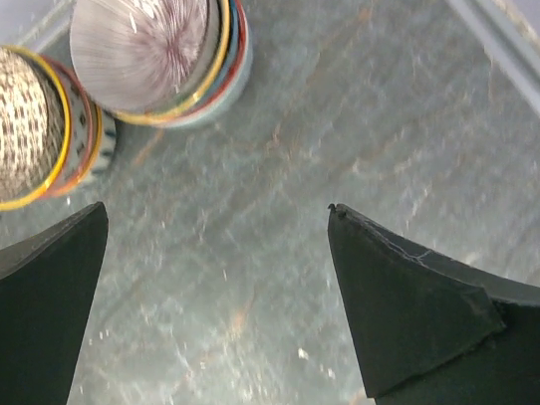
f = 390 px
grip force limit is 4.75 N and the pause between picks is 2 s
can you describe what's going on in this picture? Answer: a gripper with two dark fingers is held over a grey, marbled-looking surface. two stacks of round, bowl-like items with colourful rims sit in the upper left. the rest of the surface is mostly clear.
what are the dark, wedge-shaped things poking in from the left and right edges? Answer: the gripper's fingers
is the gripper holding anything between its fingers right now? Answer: no, there's nothing held between the fingers.
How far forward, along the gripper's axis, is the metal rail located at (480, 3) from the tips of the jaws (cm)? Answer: 20 cm
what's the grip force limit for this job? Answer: 4.75 N
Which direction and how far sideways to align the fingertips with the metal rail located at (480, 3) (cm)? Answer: right: 20 cm
